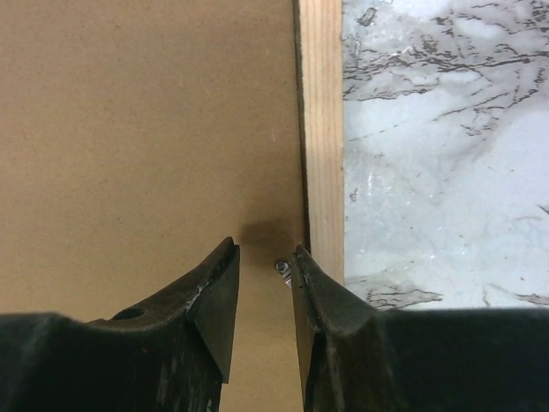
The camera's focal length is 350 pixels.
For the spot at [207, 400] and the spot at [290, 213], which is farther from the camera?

the spot at [290, 213]

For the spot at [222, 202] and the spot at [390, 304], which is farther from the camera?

the spot at [390, 304]

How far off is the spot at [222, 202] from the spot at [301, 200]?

35 millimetres

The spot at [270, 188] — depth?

153 millimetres

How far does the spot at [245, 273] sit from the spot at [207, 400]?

84 millimetres

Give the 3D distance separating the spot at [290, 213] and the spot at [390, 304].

79 millimetres

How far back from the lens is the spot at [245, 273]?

168 millimetres

